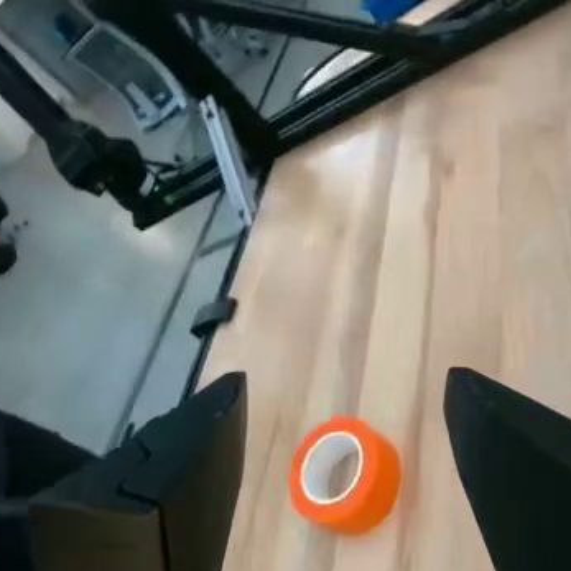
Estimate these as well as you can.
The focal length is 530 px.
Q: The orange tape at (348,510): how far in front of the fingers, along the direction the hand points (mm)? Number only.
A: 125
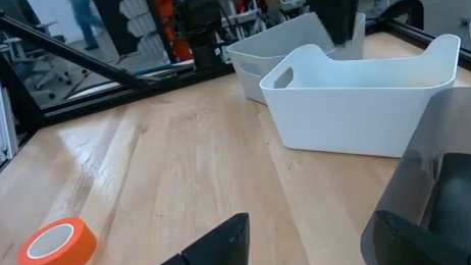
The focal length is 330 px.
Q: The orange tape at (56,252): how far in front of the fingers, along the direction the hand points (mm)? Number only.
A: 155
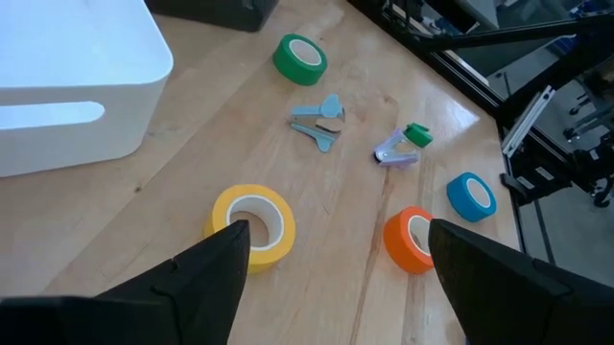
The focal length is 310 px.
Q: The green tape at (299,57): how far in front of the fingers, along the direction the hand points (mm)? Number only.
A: 287
